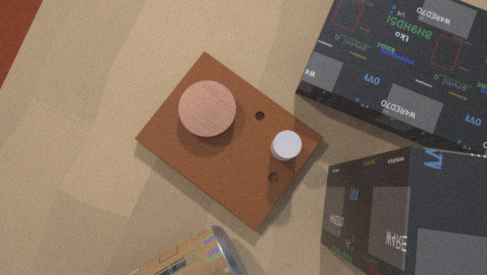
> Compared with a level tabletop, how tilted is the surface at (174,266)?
39°.
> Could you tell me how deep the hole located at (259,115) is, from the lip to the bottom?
0.6 cm.
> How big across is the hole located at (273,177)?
0.9 cm.
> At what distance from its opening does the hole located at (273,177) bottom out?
0.4 cm.
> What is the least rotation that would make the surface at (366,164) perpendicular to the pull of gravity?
90°.
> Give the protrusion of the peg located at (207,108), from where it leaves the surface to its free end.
1.1 cm.
